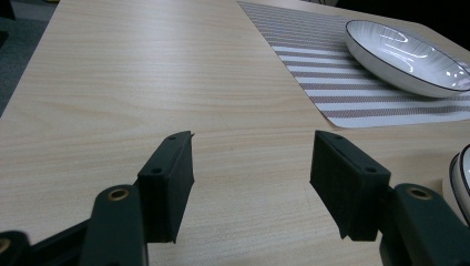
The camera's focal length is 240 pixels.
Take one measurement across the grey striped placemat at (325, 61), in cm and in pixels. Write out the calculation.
True size ≈ 28.7 cm
Endpoints: (246, 13), (425, 122)
Size in pixels = sqrt((425 - 246)^2 + (122 - 13)^2) = 210 px
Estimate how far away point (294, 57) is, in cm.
31.2
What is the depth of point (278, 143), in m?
0.194
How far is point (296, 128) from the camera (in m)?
0.213
